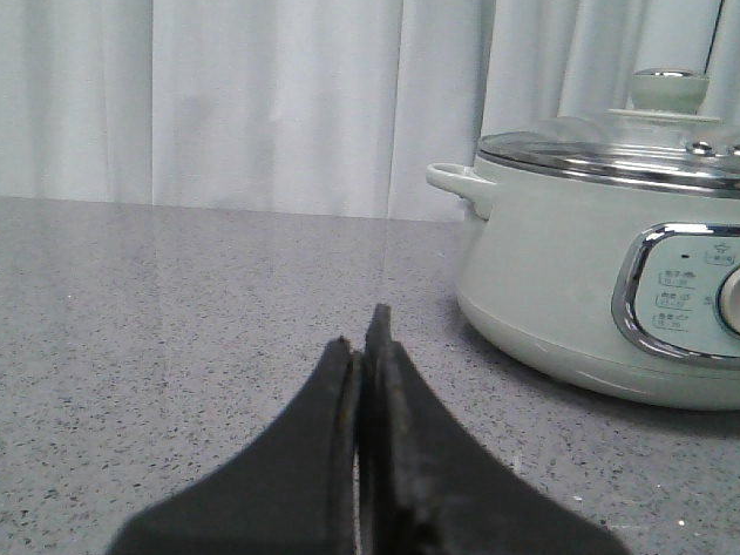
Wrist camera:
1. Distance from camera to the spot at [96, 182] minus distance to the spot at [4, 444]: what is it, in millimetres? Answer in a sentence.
The depth offset of the spot at [96, 182] relative to the spot at [4, 444] is 480 millimetres.
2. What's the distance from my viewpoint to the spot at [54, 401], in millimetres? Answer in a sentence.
As far as I can tell, the spot at [54, 401] is 312 millimetres from the camera.
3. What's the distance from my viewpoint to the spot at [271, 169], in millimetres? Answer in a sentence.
As far as I can tell, the spot at [271, 169] is 762 millimetres from the camera.
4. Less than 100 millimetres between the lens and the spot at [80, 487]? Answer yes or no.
No
